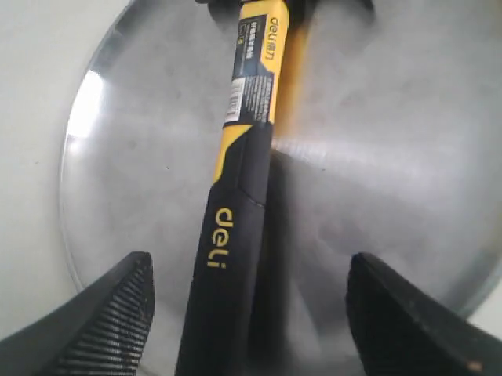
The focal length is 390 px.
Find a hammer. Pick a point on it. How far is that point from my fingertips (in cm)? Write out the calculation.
Where the fingertips would meet: at (254, 281), depth: about 12.0 cm
Hammer: at (222, 290), depth: about 16.1 cm
Ahead = object depth - fingertip depth = 16.1 - 12.0 = 4.1 cm
Right of the fingertips: about -1.3 cm
Down from the fingertips: about 1.5 cm
Total distance = sqrt(ahead^2 + right^2 + down^2) = sqrt(4.1^2 + (-1.3)^2 + 1.5^2) = 4.6 cm
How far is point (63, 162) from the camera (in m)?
0.26
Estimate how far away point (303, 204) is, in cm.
18.7
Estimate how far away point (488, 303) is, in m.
0.14
